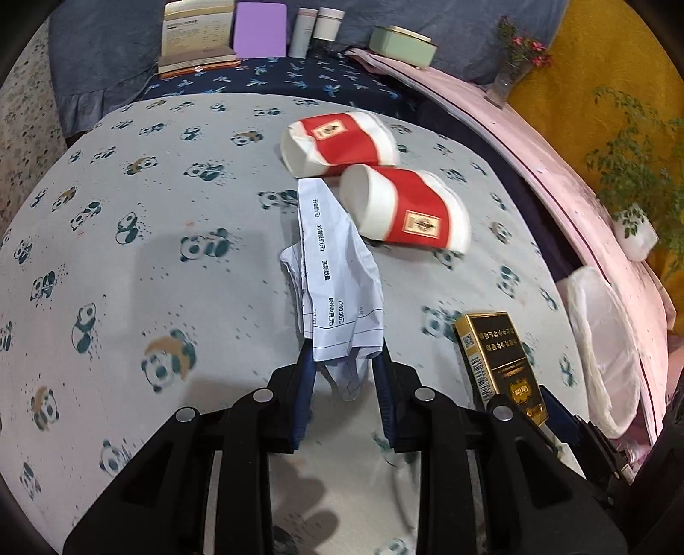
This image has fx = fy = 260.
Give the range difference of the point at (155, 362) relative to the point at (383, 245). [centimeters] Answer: about -8.3 cm
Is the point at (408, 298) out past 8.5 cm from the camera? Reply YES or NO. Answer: YES
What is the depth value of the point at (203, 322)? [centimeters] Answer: about 12.9 cm
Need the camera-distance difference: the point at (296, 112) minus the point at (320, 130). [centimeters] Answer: about 8.5 cm
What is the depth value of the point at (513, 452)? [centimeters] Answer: about 4.7 cm
